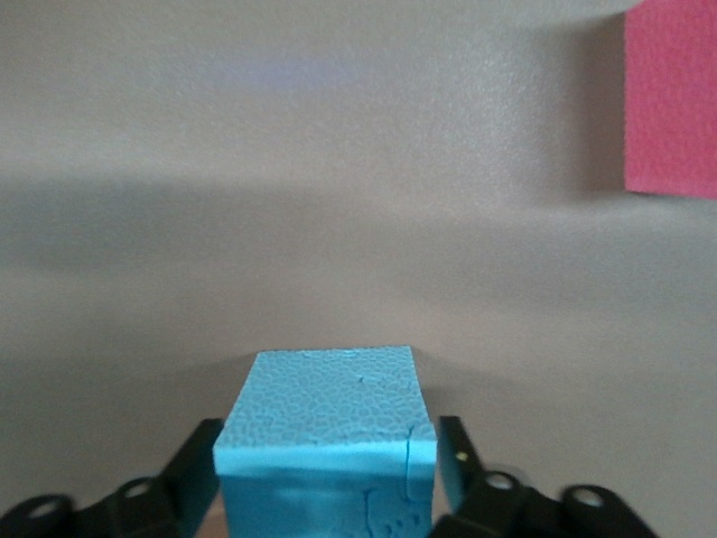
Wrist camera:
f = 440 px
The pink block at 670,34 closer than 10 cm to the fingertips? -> no
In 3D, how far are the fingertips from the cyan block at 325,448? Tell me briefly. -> The gap between the jaw tips and the cyan block at 325,448 is about 0.054 m.
